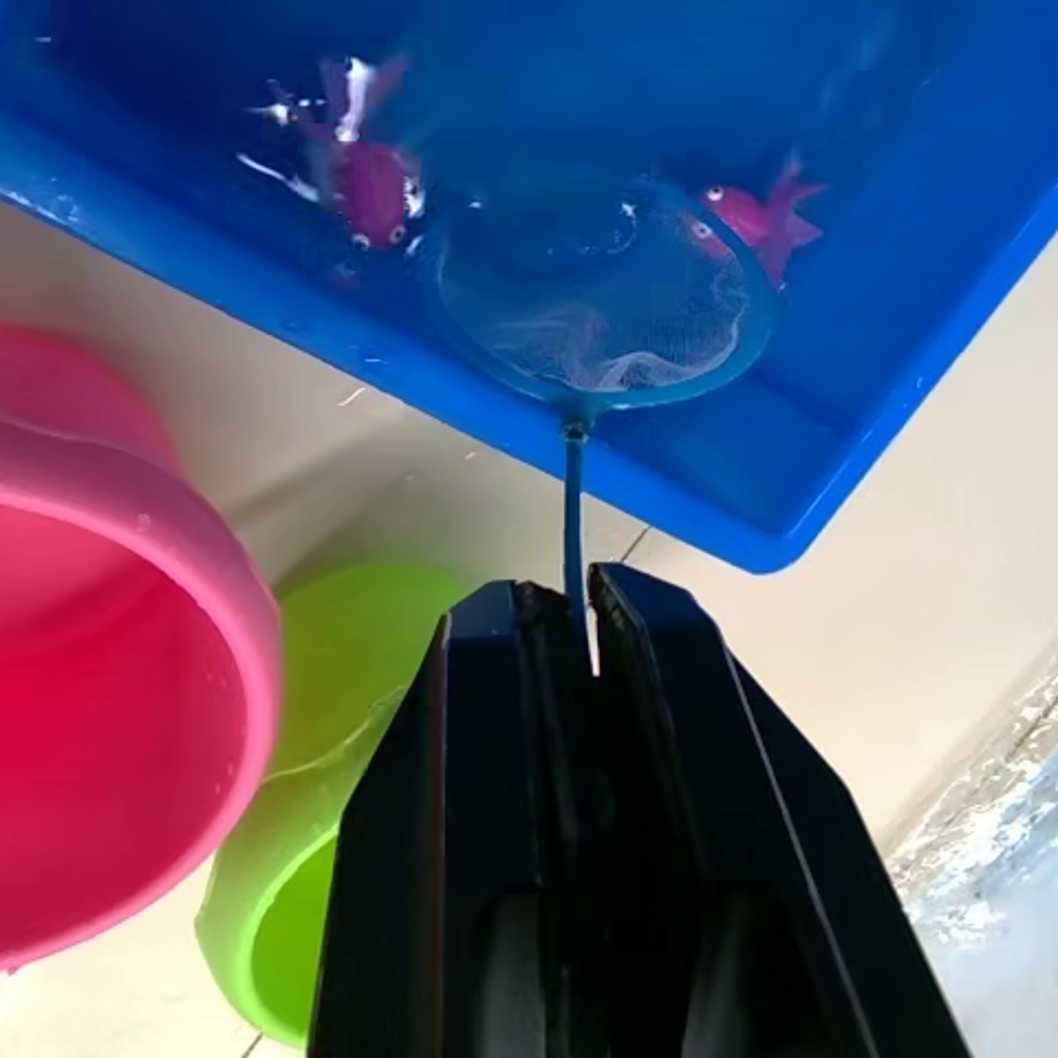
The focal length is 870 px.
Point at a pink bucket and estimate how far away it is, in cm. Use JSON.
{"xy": [40, 629], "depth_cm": 20.4}
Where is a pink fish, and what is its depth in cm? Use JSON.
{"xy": [770, 225], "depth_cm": 22.3}
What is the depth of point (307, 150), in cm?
17.9
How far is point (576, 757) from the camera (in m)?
0.069
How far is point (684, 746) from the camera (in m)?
0.062
